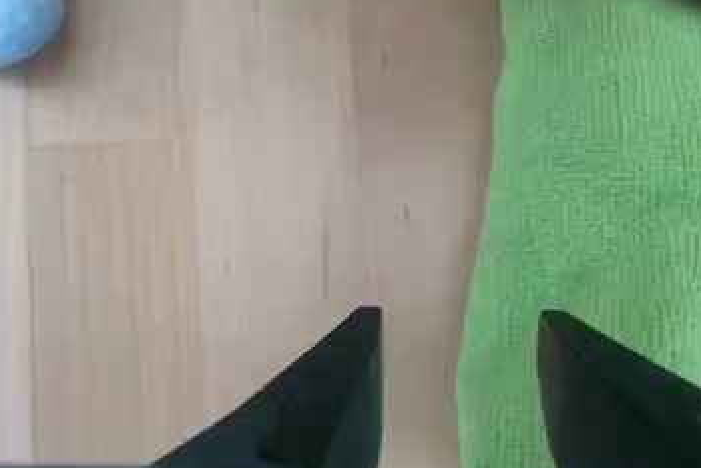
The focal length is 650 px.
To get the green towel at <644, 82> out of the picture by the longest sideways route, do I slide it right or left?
left
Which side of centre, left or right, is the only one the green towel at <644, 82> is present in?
right
